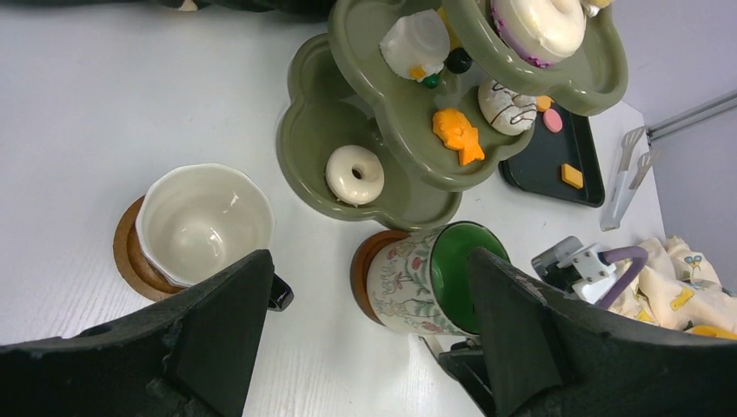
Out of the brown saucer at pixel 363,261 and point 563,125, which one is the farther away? Point 563,125
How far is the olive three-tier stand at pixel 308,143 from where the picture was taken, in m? ~0.421 m
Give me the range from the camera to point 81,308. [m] ~0.293 m
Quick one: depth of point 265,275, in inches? ~5.5 in
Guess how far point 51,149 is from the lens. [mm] ~313 mm
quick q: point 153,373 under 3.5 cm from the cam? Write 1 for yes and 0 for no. 0
